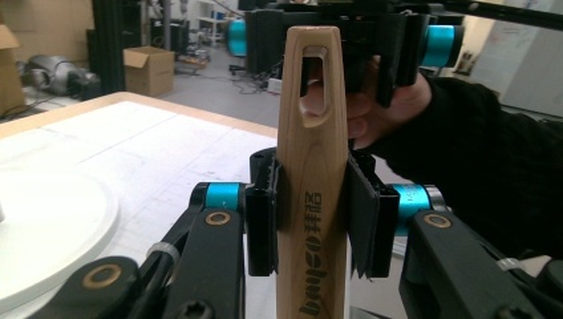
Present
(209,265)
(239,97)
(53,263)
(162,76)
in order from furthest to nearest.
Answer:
(239,97), (162,76), (53,263), (209,265)

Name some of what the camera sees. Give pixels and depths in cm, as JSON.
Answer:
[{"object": "wooden handle", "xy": [312, 165], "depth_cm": 7.9}]

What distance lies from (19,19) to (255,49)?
2884 mm

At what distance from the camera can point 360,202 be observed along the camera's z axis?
74mm

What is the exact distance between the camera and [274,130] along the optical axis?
0.62 meters

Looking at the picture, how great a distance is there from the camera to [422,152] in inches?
9.81

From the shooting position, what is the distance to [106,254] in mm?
264

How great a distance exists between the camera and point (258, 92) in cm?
322.1

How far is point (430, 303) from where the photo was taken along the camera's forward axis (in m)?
0.06

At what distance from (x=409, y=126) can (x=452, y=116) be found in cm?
3.6

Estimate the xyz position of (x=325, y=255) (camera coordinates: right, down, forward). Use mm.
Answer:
(13, 27, 79)

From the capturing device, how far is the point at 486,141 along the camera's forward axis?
241mm

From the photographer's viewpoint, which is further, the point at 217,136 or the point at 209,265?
the point at 217,136

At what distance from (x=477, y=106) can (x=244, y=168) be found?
1.028 ft

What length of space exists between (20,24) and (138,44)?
1.30m

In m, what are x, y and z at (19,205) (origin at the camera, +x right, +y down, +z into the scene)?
(-0.261, 0.047, 0.285)

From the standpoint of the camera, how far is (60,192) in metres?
0.31

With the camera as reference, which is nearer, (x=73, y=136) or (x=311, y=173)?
(x=311, y=173)
